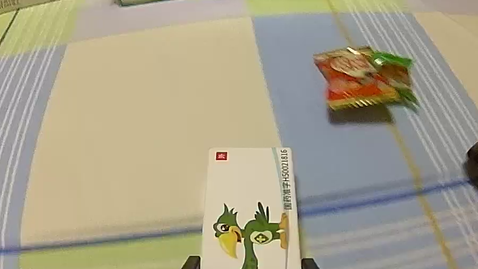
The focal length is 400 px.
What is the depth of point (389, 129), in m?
0.230
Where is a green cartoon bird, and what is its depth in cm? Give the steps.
Pixel: (258, 232)
Edge pixels: (221, 246), (287, 218)
Span in pixels = sqrt((287 - 221)^2 + (246 - 218)^2) = 72 px
Physical span: about 2.8 cm
Depth = focal length * physical span / span in pixels = 400 * 2.8 / 72 = 15.6 cm
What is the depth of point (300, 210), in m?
0.196
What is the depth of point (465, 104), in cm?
24.8
